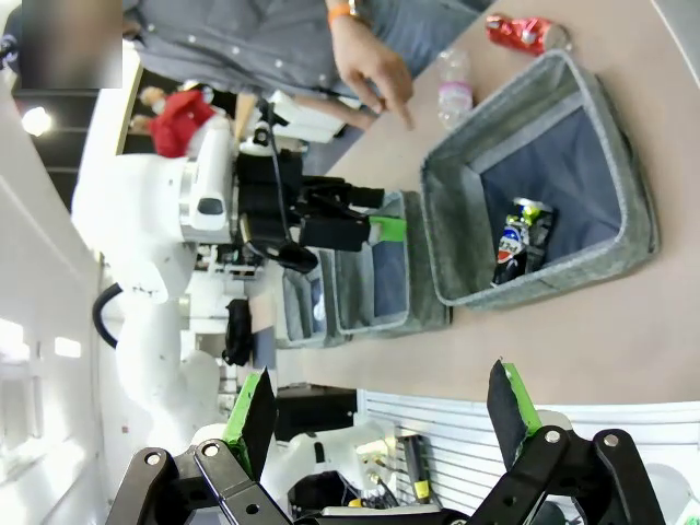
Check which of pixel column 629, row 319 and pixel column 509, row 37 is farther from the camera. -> pixel column 509, row 37
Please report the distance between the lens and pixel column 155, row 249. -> 359 millimetres
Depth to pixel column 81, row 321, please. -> 4361 millimetres
